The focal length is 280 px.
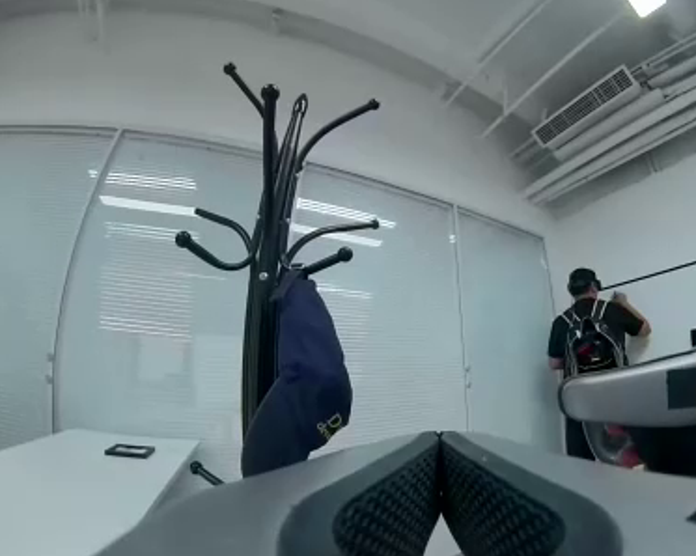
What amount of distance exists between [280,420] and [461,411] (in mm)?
1632

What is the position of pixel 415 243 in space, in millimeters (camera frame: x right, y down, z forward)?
(421, -227, 1775)

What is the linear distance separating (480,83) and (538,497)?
2.704 meters

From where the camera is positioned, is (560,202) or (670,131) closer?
(670,131)

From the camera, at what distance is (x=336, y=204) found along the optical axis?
1709 mm

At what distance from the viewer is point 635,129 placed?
120.8cm

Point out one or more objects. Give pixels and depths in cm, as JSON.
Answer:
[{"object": "cap", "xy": [293, 390], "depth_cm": 28.4}]

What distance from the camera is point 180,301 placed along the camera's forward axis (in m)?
1.365

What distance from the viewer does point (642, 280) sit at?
4.444ft

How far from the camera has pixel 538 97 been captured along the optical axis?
182.4cm

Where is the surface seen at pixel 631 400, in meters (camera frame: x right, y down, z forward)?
(0.131, 0.060, 0.082)

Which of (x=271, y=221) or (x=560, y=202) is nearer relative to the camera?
(x=271, y=221)

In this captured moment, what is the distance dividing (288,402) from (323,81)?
2.286 meters

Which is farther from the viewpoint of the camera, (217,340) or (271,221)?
(217,340)

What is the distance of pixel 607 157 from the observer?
59.61 inches

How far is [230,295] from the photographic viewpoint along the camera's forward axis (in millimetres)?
1434

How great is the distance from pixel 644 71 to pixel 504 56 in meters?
1.075

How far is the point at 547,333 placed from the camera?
1.908m
